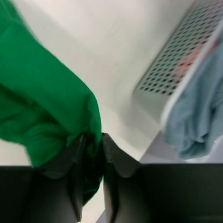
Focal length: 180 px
<question>How far does the blue-grey cloth at (211,102) sit to either side of the jaws? Answer in a sentence.</question>
<answer>The left/right displacement of the blue-grey cloth at (211,102) relative to the tool tip is 17 centimeters right.</answer>
<question>Approach-axis distance from fingertips to the blue-grey cloth at (211,102), please. Answer in a sentence.</question>
<answer>Along where the gripper points, the separation between its tips and the blue-grey cloth at (211,102) is 10 centimeters.</answer>
